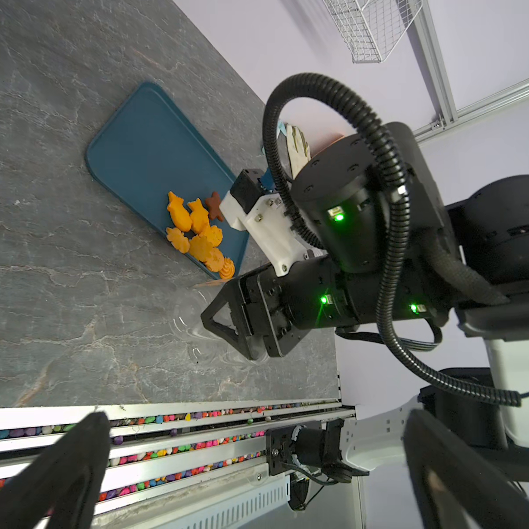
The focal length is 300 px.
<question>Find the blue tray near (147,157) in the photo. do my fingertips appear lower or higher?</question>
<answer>lower</answer>
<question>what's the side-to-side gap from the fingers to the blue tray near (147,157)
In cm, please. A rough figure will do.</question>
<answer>left: 16 cm</answer>
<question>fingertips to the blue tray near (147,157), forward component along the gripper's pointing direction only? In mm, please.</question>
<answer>about 416 mm</answer>
